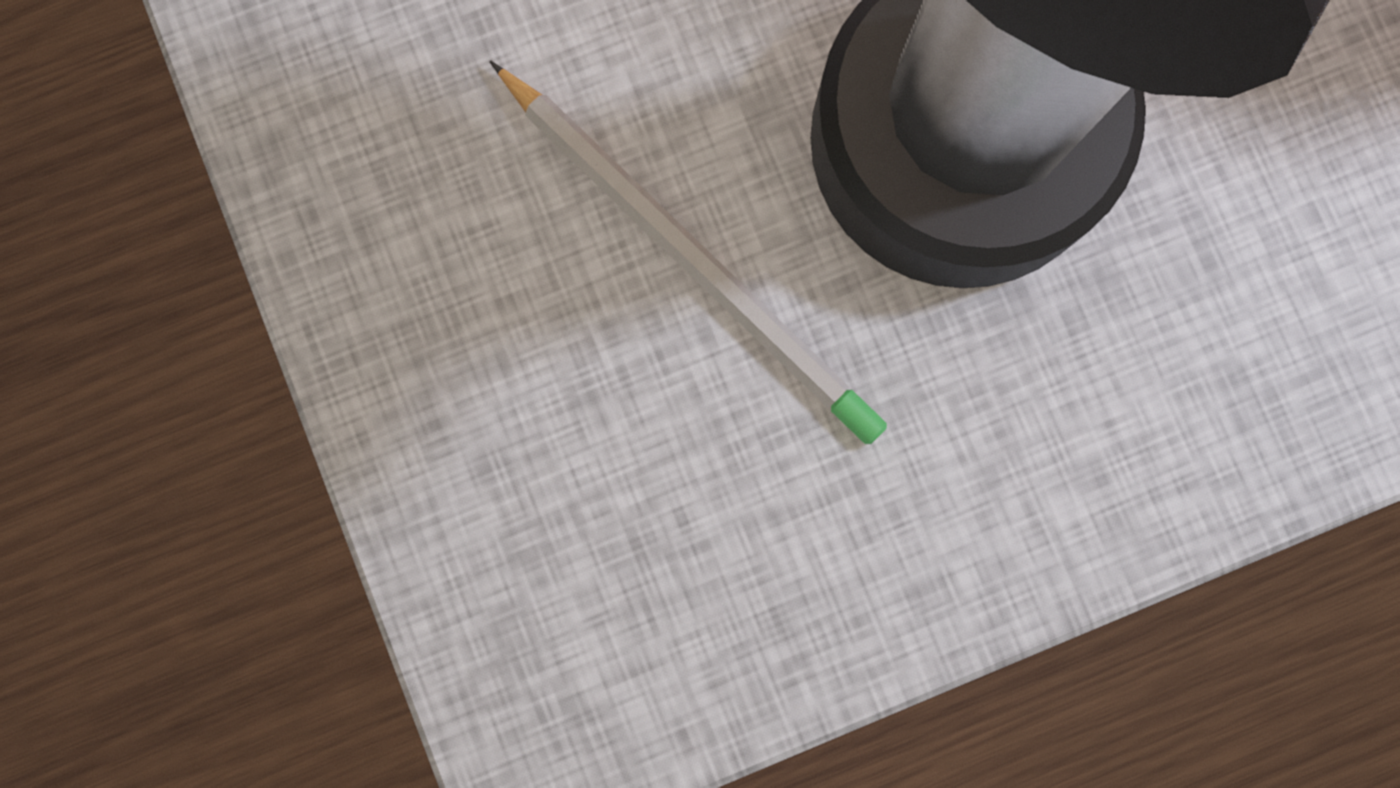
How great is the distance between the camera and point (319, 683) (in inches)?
41.59

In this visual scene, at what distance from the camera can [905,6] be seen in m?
0.329

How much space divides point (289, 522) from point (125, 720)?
0.659 ft

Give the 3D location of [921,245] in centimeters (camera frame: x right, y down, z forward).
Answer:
(5.4, -3.6, 32.4)

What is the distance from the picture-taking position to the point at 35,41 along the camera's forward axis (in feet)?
3.663

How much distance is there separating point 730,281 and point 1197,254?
0.127 m

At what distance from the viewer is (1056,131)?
27.3 centimetres

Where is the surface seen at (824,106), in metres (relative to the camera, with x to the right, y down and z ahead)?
(0.031, -0.071, 0.329)

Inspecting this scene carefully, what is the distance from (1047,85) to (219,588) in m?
0.958

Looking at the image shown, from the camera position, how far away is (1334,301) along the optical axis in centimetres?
35.6

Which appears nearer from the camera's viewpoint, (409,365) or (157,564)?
(409,365)

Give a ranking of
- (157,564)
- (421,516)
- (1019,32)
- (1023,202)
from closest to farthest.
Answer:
(1019,32) → (1023,202) → (421,516) → (157,564)

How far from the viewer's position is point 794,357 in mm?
346

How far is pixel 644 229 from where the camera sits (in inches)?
13.91

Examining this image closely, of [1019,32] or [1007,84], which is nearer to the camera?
[1019,32]

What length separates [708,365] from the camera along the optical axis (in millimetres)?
354

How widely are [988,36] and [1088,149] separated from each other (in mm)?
92

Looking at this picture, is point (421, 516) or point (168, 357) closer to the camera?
point (421, 516)

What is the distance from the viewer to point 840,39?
1.084 feet

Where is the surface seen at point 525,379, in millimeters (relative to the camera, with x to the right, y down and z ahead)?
(-47, -4, 353)

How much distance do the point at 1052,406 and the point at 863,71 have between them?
0.102 m

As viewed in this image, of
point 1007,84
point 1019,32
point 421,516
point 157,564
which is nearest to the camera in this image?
point 1019,32
